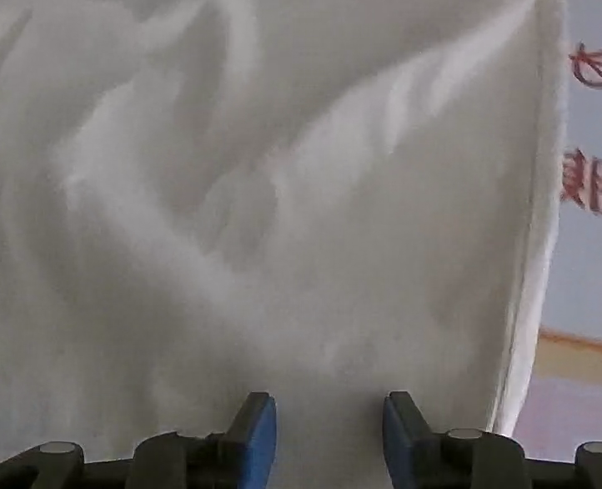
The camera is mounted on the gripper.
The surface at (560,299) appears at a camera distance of 18.7 cm.
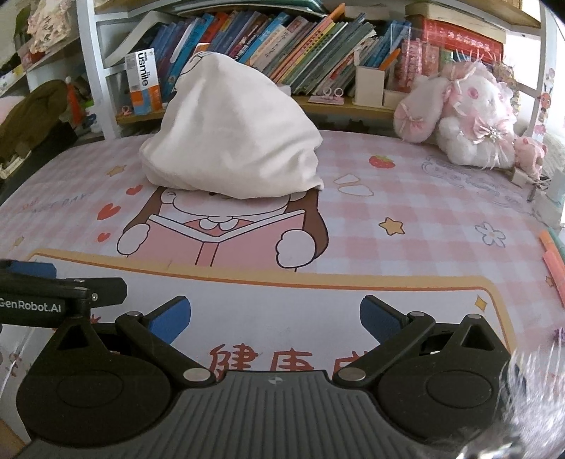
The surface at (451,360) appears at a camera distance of 5.3 cm.
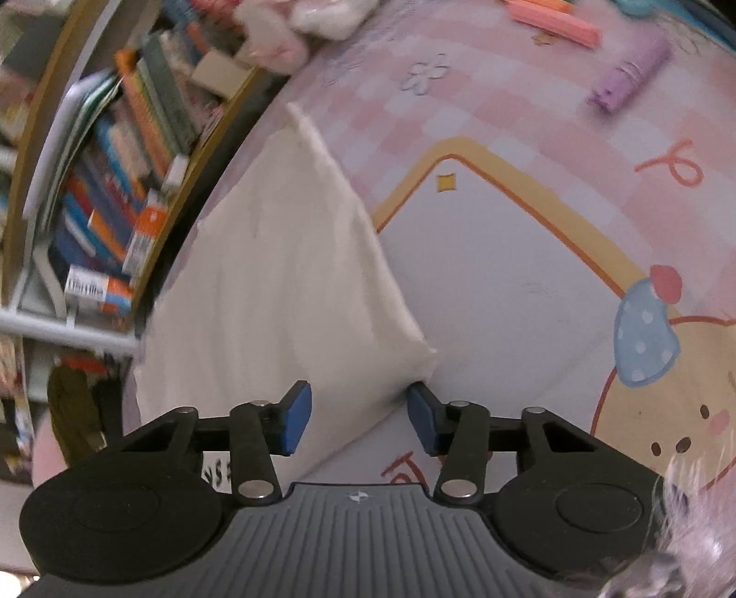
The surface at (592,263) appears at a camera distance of 12.6 cm.
